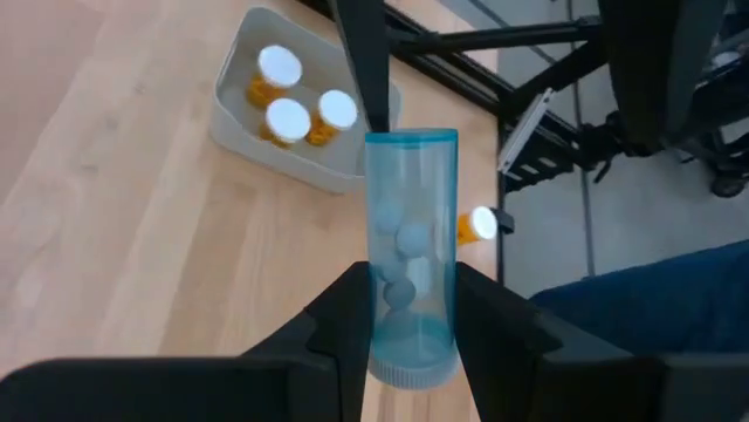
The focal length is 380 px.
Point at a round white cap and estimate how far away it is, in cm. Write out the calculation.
Position in the image: (279, 65)
Opposite edges: (262, 49), (295, 82)
Size in the image = √((295 - 262)² + (82 - 49)²) = 47 px
Actual size ≈ 4.5 cm
Distance = focal length × actual size / size in the image = 380 × 4.5 / 47 = 36.4 cm
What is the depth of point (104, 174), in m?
0.343
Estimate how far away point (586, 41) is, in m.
0.526
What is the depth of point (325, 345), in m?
0.062
